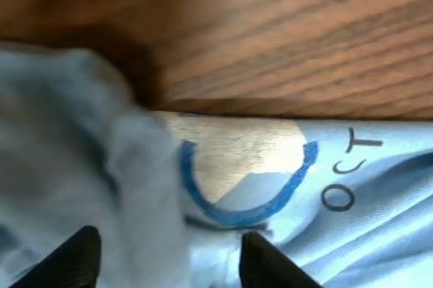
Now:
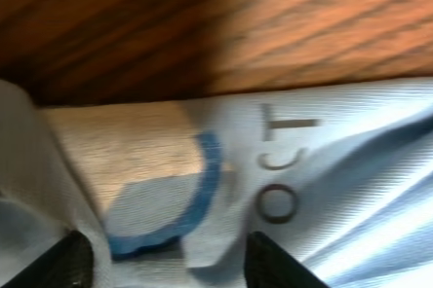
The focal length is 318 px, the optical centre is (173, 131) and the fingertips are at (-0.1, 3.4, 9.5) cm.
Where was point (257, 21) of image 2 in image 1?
[351, 74]
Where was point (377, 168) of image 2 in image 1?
[413, 179]
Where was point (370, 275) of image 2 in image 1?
[394, 259]
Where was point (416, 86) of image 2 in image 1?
out of view
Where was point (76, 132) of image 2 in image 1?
[224, 134]
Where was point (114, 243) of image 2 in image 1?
[223, 216]
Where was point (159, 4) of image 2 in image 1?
[294, 55]
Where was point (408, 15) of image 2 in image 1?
out of view
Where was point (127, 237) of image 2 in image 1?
[234, 212]
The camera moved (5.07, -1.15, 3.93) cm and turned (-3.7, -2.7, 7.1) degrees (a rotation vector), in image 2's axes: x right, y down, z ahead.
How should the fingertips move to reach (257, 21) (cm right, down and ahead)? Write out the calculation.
In image 1: (351, 74)
Lens distortion: small
With the camera's turn undone = (351, 74) rotated by (3.7, 2.7, -7.1) degrees = (364, 27)
Shift in x = 364 - 257 = 107 px
Pixels from centre = 364 - 173 = 191 px
Depth = (focal length * move right - pixels from centre * move ahead) / shift = (318 * 5.07 - 191 * 3.93) / 107 = (1612.26 - 750.63) / 107 = 861.63 / 107 = 8.1 cm
Right of the camera = (x - centre x) * depth / focal length = (257 - 173) * 8.1 / 318 = 2.1 cm
Down from the camera = (y - centre y) * depth / focal length = (21 - 131) * 8.1 / 318 = -2.8 cm
Offset = (right, down, depth) - fingertips = (2.1, -2.8, 8.1) - (-0.1, 3.4, 9.5) = (2.2, -6.2, -1.4) cm
Between the fingers? no
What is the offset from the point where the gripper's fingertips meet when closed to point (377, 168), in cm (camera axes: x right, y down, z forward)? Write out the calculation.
In image 1: (413, 179)
Lens distortion: small
With the camera's turn undone = (413, 179) rotated by (3.7, 2.7, -7.1) degrees = (439, 128)
Shift in x = 439 - 377 = 62 px
Pixels from centre = 439 - 173 = 266 px
Depth = (focal length * move right - pixels from centre * move ahead) / shift = (318 * 5.07 - 266 * 3.93) / 62 = (1612.26 - 1045.38) / 62 = 566.88 / 62 = 9.1 cm
Right of the camera = (x - centre x) * depth / focal length = (377 - 173) * 9.1 / 318 = 5.8 cm
Down from the camera = (y - centre y) * depth / focal length = (168 - 131) * 9.1 / 318 = 1.1 cm
Offset = (right, down, depth) - fingertips = (5.8, 1.1, 9.1) - (-0.1, 3.4, 9.5) = (5.9, -2.3, -0.4) cm
Between the fingers? no
